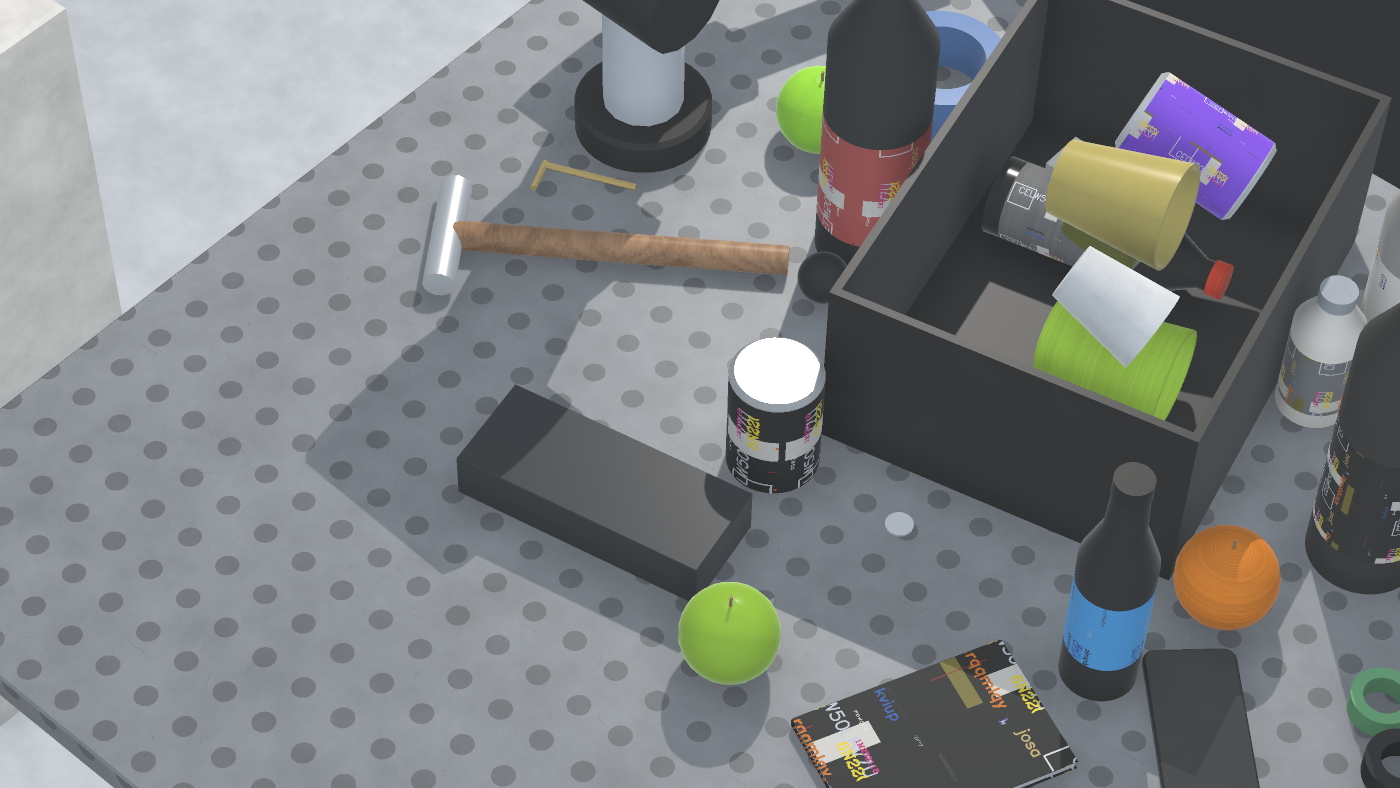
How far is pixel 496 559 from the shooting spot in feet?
8.222

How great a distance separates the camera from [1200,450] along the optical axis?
94.30 inches

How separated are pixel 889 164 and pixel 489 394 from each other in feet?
1.205

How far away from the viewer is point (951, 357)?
2.442 m

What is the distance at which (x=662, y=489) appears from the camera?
249.6cm

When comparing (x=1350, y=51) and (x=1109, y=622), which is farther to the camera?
(x=1350, y=51)

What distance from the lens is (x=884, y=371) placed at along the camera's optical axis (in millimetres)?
2494

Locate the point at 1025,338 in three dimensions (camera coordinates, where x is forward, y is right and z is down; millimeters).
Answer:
(2652, 264, -45)

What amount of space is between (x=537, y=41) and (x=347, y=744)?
743 millimetres

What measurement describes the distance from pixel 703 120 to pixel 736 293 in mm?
170

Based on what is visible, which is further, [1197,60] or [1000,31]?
[1000,31]

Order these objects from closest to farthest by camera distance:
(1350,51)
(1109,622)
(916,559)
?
(1109,622) < (916,559) < (1350,51)

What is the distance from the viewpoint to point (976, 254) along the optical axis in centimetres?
270.9

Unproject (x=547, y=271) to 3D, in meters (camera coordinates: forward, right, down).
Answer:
(2.693, -0.126, -0.101)

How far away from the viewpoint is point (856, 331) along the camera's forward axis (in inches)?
97.47

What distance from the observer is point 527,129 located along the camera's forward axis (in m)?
2.796

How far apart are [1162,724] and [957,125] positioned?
1.665ft
